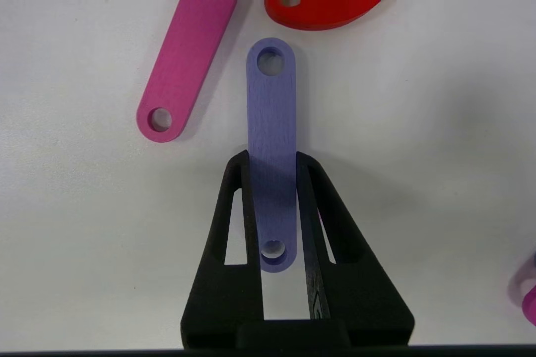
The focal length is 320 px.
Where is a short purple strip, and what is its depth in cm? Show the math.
Location: (272, 148)
Endpoints: (271, 37), (273, 272)
Size in pixels = sqrt((273 - 271)^2 + (272 - 37)^2) = 235 px
Real size ≈ 8.6 cm
Distance from the camera = focal length * real size / size in pixels = 320 * 8.6 / 235 = 11.7 cm
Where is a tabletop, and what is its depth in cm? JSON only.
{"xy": [34, 222], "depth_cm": 13.0}
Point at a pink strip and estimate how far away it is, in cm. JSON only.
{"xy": [184, 74], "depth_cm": 11.6}
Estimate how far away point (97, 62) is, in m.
0.12
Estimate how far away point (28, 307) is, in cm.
13.6
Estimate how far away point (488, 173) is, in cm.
13.0
